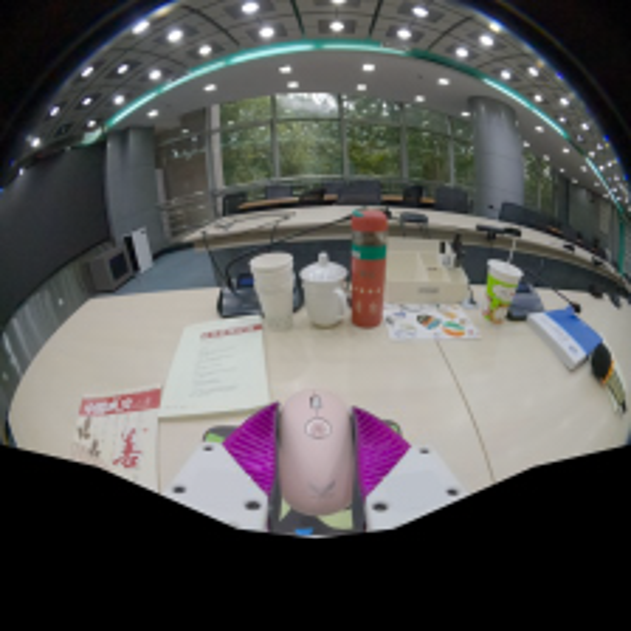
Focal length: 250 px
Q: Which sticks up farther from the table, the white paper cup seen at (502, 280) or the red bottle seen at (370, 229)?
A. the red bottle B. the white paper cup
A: A
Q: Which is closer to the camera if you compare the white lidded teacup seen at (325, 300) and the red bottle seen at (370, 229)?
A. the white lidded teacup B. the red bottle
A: B
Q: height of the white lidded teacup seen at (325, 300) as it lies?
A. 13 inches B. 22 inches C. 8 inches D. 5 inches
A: D
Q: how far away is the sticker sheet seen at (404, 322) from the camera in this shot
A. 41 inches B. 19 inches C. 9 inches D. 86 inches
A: B
